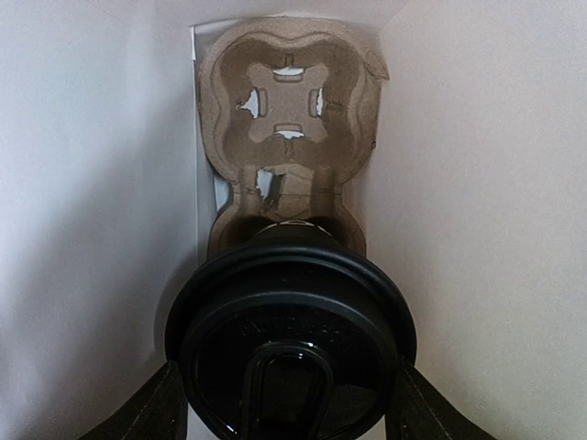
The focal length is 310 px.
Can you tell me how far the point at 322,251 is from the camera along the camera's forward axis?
0.291 ft

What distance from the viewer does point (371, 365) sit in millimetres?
80

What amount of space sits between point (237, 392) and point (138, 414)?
0.101 feet

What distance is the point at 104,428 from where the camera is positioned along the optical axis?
2.10 inches

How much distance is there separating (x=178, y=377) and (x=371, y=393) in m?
0.061

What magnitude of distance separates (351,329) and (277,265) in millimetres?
27

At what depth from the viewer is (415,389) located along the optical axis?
73mm

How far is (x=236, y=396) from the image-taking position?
3.30 inches

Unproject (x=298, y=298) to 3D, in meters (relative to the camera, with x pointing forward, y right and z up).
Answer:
(0.077, 0.003, -0.019)

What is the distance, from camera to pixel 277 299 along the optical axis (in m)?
0.077

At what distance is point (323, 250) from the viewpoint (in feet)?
0.292

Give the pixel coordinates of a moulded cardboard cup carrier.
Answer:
(290,119)

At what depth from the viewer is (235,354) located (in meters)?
0.081

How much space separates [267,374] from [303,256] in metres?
0.035

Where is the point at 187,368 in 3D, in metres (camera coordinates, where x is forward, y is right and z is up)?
(0.082, -0.028, -0.043)

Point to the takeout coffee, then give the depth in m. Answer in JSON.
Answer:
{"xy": [290, 313], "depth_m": 0.078}
